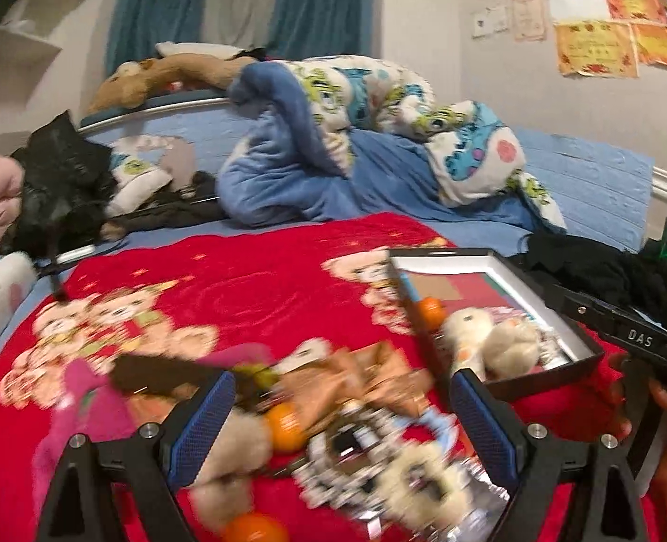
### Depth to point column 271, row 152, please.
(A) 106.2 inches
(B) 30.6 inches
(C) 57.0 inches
(B) 30.6 inches

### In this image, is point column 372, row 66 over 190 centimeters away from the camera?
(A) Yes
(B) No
(B) No

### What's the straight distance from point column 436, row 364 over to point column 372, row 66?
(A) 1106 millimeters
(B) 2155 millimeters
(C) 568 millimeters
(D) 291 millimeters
(A) 1106 millimeters

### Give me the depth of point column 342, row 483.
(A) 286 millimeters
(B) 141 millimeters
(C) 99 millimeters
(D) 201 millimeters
(B) 141 millimeters

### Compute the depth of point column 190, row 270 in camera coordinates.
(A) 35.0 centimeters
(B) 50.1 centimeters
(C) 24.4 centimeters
(B) 50.1 centimeters

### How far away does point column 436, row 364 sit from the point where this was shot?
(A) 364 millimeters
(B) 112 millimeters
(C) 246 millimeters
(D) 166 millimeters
(C) 246 millimeters

